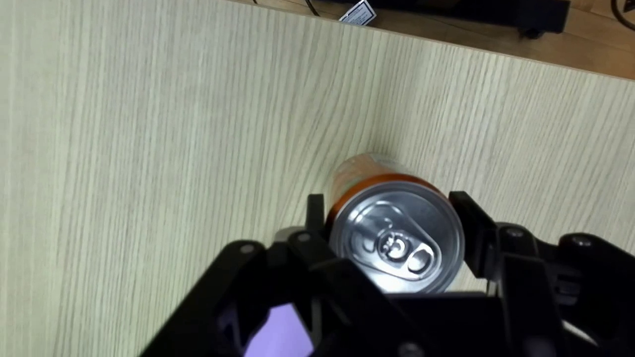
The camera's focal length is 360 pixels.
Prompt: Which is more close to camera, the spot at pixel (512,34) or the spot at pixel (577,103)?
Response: The spot at pixel (577,103) is nearer the lens.

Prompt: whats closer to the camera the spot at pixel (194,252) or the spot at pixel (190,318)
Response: The spot at pixel (190,318), I think.

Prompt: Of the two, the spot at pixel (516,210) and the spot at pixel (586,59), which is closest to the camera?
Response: Pretty sure it's the spot at pixel (516,210).

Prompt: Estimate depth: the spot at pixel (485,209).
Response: The camera is 26.9 cm from the spot at pixel (485,209).

